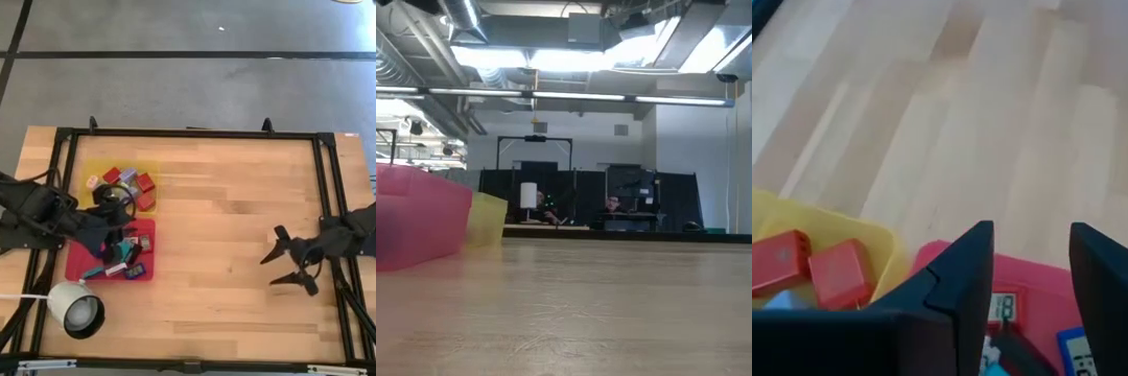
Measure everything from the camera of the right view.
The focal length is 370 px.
Input: how much further does the gripper need to advance to be level with the small number display at x=1004, y=306
[millimeters]
Output: about 165 mm
Input: Does the robot need to move its hand up or down, as its camera sees things, to point at the small number display at x=1004, y=306?
Output: down
Input: Where does the small number display at x=1004, y=306 sit laterally compared with the fingertips, in millimeters?
Output: left by 3 mm
